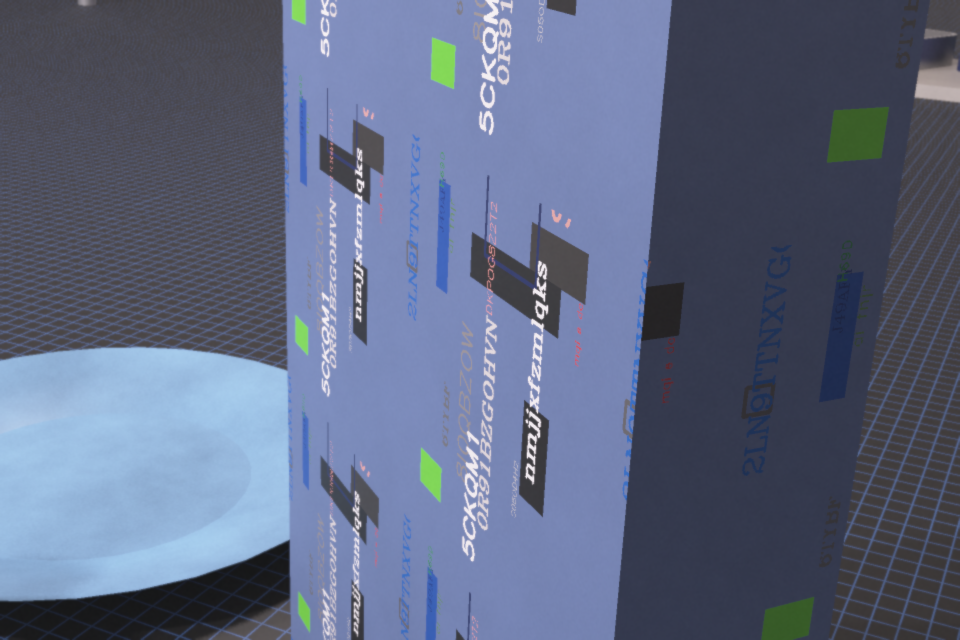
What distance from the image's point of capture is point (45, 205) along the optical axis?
974mm

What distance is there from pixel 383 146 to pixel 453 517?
0.092 m

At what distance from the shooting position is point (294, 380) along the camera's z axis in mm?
411

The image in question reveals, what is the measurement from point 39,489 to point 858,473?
372mm

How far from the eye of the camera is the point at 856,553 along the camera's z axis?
1.757ft

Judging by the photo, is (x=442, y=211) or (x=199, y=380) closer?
(x=442, y=211)

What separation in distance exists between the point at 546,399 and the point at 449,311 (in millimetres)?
47

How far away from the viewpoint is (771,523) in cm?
24.8

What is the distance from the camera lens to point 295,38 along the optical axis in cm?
36.9

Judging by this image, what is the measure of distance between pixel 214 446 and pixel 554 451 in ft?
1.216

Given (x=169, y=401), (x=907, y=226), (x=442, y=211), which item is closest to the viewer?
(x=442, y=211)

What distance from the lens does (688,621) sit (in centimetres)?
24.7

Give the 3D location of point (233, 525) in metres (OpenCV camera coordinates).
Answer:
(-0.100, 0.083, 0.519)

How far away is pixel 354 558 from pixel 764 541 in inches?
6.28

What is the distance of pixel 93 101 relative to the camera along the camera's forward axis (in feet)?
4.422

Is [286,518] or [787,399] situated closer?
[787,399]

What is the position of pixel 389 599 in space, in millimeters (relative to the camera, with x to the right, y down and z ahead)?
(-25, 77, 352)

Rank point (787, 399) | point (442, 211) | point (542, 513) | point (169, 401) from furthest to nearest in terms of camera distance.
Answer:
point (169, 401), point (442, 211), point (542, 513), point (787, 399)

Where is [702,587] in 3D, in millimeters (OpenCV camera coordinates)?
(43, 51, 246)

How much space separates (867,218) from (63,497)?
40.9 centimetres

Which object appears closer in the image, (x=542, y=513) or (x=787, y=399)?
(x=787, y=399)

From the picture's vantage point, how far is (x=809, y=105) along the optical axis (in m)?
0.218

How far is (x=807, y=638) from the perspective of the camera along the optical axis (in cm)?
26.4
